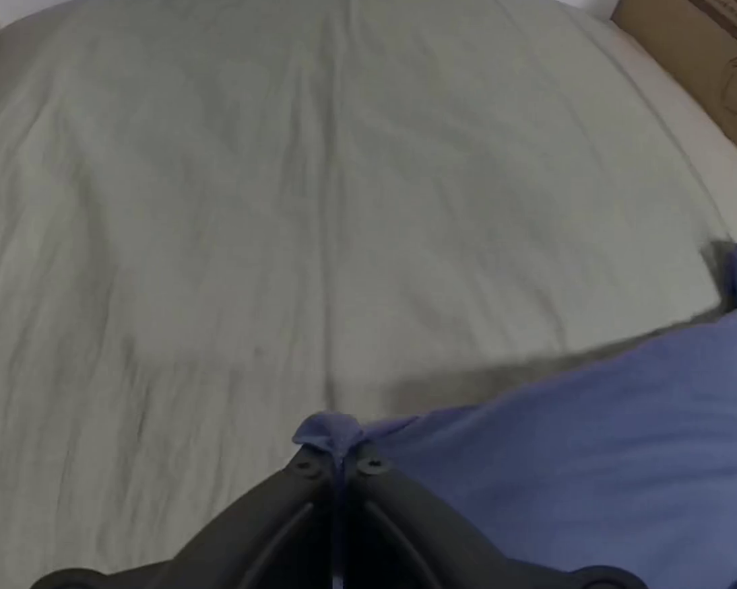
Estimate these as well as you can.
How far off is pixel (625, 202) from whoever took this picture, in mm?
313 mm
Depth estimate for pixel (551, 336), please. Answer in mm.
228 mm
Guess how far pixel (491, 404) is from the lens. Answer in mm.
201 mm
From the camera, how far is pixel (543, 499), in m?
0.174 m
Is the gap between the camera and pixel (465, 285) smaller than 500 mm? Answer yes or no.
yes
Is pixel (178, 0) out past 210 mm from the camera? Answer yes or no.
yes
